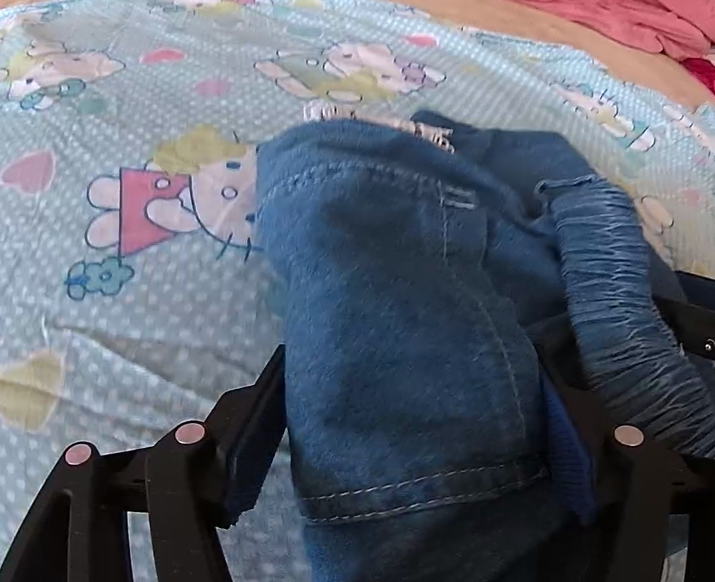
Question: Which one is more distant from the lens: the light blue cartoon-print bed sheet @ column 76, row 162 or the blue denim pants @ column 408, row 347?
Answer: the light blue cartoon-print bed sheet

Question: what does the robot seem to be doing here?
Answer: handling or folding a denim garment

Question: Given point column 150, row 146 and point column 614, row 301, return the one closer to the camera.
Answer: point column 614, row 301

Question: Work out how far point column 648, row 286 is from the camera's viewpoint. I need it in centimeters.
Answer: 10.5 centimeters

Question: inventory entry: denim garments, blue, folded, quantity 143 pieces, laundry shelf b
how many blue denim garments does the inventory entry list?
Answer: the entry lists 143 pieces.

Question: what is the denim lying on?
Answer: the denim is lying on a light blue sheet with a cartoon print.

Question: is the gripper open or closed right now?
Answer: open wide, around the denim

